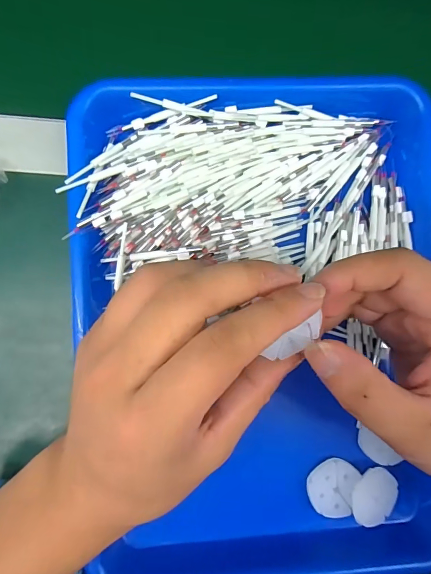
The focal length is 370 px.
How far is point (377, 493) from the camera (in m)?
0.247
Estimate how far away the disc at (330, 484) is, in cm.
25.3
